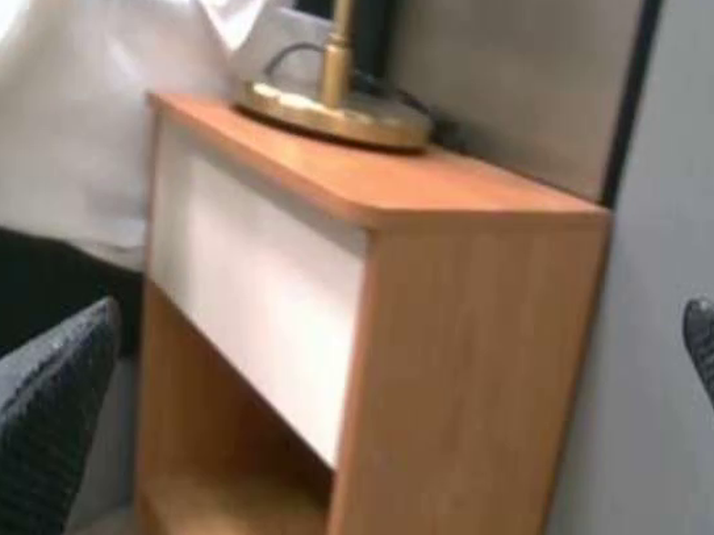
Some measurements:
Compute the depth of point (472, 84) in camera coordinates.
The depth is 31.2 in.
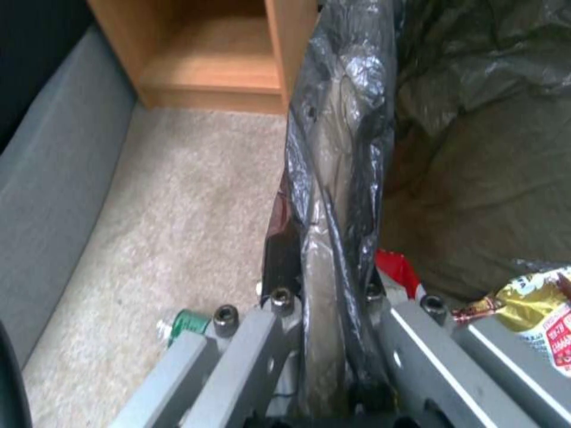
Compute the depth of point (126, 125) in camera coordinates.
The depth is 28.5 in.
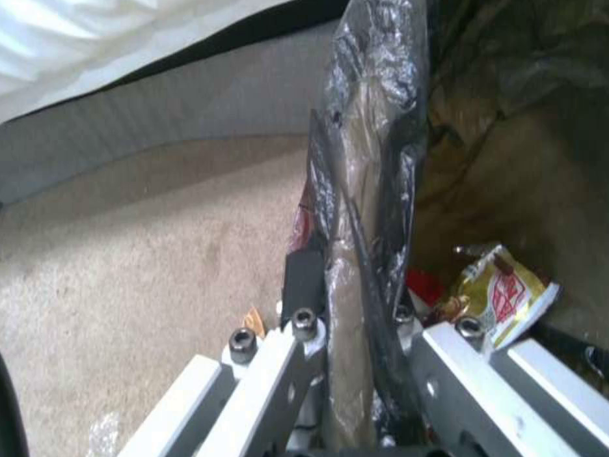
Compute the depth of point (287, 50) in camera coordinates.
The depth is 21.3 in.
